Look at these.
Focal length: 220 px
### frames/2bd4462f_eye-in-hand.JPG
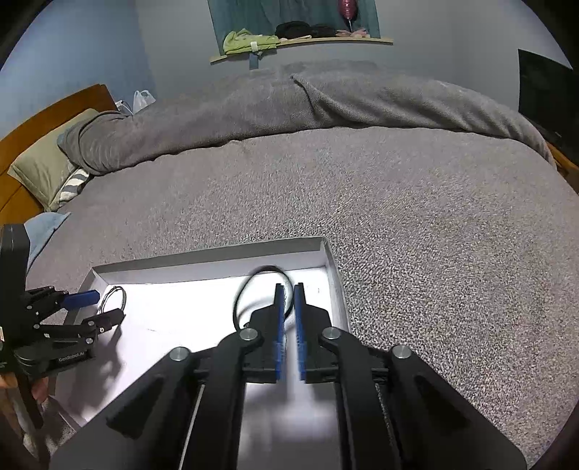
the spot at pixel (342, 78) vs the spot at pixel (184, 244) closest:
the spot at pixel (184, 244)
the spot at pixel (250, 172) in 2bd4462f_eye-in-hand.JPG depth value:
34.3 centimeters
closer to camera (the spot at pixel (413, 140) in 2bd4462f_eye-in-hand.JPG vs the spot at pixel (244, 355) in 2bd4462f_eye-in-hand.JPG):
the spot at pixel (244, 355) in 2bd4462f_eye-in-hand.JPG
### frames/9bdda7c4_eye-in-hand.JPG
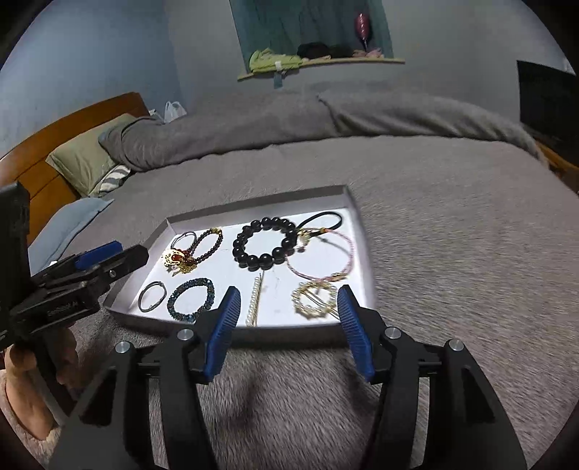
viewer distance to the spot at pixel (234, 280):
23.3 centimeters
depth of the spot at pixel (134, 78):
115.8 centimeters
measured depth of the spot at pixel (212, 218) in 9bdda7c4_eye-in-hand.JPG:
32.1 centimeters
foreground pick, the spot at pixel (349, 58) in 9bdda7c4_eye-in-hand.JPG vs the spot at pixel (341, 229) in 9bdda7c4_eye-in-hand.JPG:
the spot at pixel (341, 229) in 9bdda7c4_eye-in-hand.JPG
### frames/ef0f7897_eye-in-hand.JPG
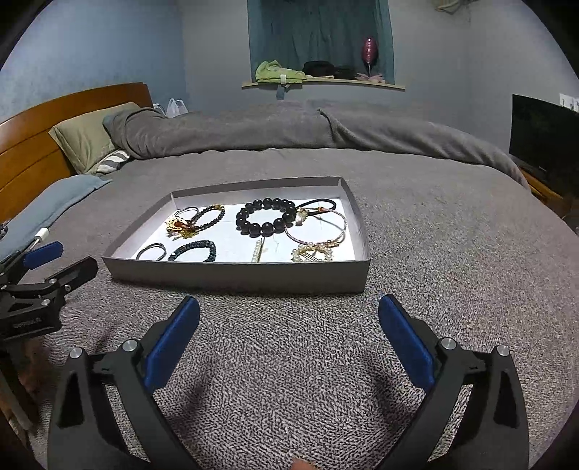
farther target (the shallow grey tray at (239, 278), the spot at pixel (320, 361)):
the shallow grey tray at (239, 278)
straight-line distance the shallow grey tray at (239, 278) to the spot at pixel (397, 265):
14.6 centimeters
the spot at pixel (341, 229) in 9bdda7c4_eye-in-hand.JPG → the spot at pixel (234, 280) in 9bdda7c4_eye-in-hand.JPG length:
13.2 centimeters
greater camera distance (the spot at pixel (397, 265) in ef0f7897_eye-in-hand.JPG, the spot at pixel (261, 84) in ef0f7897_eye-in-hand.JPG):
the spot at pixel (261, 84) in ef0f7897_eye-in-hand.JPG
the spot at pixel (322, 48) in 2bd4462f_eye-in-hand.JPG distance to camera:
135.6 centimeters
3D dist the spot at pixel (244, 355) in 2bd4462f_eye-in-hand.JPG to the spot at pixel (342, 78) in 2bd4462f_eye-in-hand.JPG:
55.2 centimeters
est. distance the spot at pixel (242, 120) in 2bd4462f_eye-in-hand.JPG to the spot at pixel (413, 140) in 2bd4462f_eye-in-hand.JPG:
36.9 centimeters
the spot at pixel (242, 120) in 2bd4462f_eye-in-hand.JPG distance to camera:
45.9 centimeters
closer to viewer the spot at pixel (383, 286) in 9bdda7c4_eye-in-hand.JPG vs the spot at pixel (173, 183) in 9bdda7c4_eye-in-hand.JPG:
the spot at pixel (383, 286) in 9bdda7c4_eye-in-hand.JPG
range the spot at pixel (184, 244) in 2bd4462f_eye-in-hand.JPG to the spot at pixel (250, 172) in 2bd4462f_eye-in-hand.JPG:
16.1 centimeters
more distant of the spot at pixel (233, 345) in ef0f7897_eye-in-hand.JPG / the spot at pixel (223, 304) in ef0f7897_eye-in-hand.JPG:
the spot at pixel (223, 304) in ef0f7897_eye-in-hand.JPG
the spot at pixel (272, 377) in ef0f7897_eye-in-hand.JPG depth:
12.1 centimeters
